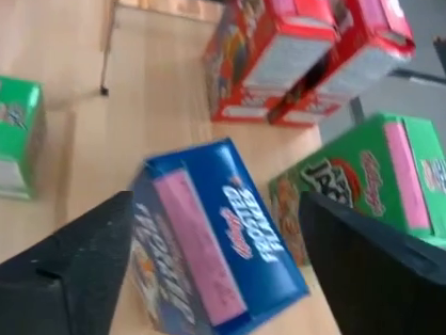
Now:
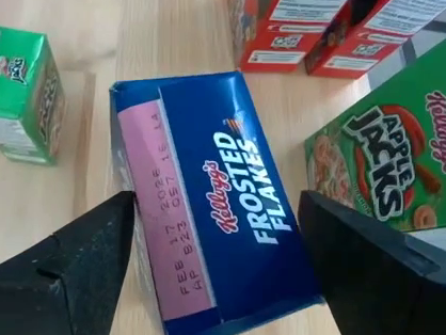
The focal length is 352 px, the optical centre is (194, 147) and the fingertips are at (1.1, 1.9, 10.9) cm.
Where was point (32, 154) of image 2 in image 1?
[17, 190]
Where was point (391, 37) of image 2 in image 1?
[335, 100]
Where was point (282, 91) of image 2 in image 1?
[249, 137]
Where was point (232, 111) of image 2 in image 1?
[232, 171]
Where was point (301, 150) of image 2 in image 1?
[266, 190]
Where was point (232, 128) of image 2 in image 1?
[234, 183]
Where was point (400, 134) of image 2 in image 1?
[344, 183]
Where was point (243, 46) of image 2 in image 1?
[219, 102]
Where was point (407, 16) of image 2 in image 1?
[346, 85]
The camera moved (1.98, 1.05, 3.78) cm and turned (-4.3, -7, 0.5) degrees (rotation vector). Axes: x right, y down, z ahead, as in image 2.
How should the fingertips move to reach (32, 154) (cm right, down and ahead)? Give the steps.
In image 1: (17, 190)
Lens distortion: small
Corrected for the turn = (17, 190) rotated by (4.3, 7, -0.5) degrees = (69, 163)
Disparity in x = 69 - 32 = 37 px
Pixels from centre = 69 - 194 = -125 px
Depth = (focal length · move right - pixels from centre · move ahead) / disparity = (352 · 1.98 - (-125) · 3.78) / 37 = (696.96 - (-472.5)) / 37 = 1169.46 / 37 = 31.6 cm
Right of the camera ≈ -14.7 cm
Down from the camera ≈ 0.6 cm
From the fingertips = (right, down, depth) - fingertips = (-14.7, 0.6, 31.6) - (1.1, 1.9, 10.9) = (-15.8, -1.3, 20.7) cm
Would the fingertips close on that exact spot? no
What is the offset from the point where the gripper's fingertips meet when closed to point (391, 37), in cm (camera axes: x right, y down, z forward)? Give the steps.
In image 1: (335, 100)
Lens distortion: small
Corrected for the turn = (335, 100) rotated by (4.3, 7, -0.5) degrees = (390, 68)
Disparity in y = 68 - 37 = 31 px
Pixels from centre = 68 - 147 = -79 px
Depth = (focal length · move down - pixels from centre · move ahead) / disparity = (352 · 1.05 - (-79) · 3.78) / 31 = (369.6 - (-298.62)) / 31 = 668.22 / 31 = 21.6 cm
Right of the camera = (x - centre x) · depth / focal length = (391 - 194) · 21.6 / 352 = 12.1 cm
Down from the camera = (y - centre y) · depth / focal length = (37 - 147) · 21.6 / 352 = -6.8 cm
From the fingertips = (right, down, depth) - fingertips = (12.1, -6.8, 21.6) - (1.1, 1.9, 10.9) = (11.0, -8.7, 10.7) cm
Would the fingertips close on that exact spot? no
